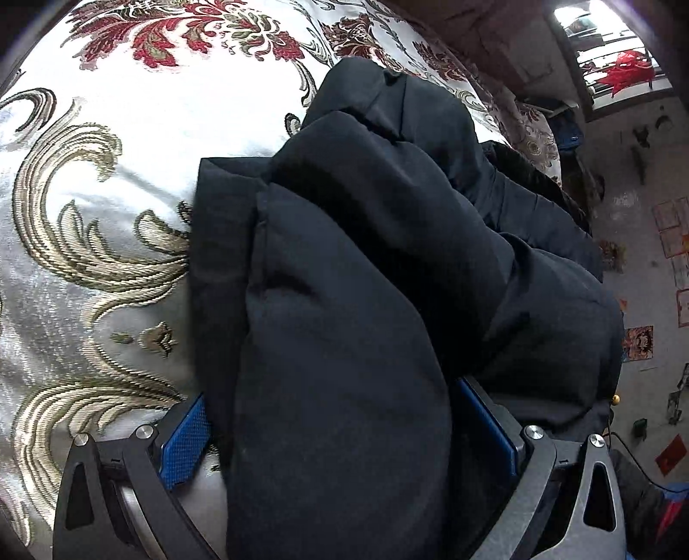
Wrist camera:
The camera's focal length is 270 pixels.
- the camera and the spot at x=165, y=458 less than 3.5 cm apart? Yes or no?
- No
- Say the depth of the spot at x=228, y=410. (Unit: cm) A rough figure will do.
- The camera is 8 cm from the spot at x=228, y=410.
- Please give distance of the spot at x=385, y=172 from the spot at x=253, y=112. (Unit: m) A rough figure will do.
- My estimate is 0.08 m.
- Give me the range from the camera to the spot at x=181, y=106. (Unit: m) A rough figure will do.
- It's 0.07 m away.
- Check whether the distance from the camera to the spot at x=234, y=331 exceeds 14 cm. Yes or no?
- No
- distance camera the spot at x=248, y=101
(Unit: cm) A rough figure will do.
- 10 cm, roughly.
